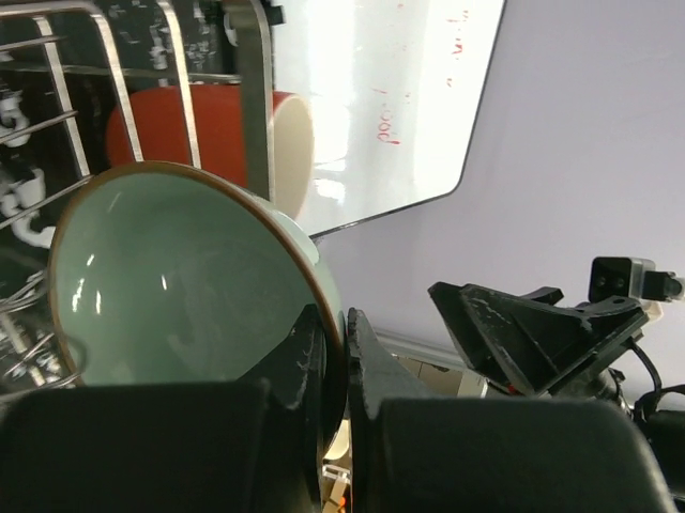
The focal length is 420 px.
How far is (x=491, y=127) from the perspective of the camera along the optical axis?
0.562 metres

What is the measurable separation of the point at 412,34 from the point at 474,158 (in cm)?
22.2

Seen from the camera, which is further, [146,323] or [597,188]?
[597,188]

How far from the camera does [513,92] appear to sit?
53.0cm

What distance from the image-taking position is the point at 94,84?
0.220 metres

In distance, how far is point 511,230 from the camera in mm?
635

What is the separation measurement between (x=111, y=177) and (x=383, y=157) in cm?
39.7

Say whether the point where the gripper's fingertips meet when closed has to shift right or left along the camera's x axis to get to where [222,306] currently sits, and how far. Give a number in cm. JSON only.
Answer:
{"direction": "left", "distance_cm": 4.6}

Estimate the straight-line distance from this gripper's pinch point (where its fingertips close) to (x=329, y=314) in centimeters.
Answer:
3.5

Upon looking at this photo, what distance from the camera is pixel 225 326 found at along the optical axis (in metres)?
0.166

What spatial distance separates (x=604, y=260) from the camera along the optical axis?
1.136 ft

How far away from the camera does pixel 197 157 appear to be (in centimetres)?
20.4

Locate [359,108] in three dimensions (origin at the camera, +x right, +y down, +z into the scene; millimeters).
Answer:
(16, -160, 439)

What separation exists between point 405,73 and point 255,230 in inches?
14.62

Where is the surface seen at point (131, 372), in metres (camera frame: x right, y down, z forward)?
(-0.084, 0.044, 0.164)

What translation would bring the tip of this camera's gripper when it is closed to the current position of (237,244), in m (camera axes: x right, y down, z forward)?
(-0.036, -0.025, 0.000)

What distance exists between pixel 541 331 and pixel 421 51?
1.049ft

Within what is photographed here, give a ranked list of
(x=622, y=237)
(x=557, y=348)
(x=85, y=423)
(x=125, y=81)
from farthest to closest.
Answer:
(x=622, y=237) → (x=557, y=348) → (x=125, y=81) → (x=85, y=423)

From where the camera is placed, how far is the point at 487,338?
275 mm

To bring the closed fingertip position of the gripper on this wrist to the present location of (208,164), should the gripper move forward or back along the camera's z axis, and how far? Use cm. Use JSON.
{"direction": "forward", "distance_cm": 7.1}

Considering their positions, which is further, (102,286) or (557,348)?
(557,348)

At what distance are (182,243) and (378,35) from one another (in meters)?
0.341

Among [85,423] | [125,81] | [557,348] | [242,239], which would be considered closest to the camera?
[85,423]

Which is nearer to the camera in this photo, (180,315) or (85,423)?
(85,423)

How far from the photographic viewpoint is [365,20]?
1.270 feet

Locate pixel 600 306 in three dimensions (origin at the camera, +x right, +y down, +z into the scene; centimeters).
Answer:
(17.8, 3.2, 28.7)

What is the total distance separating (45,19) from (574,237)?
640 millimetres
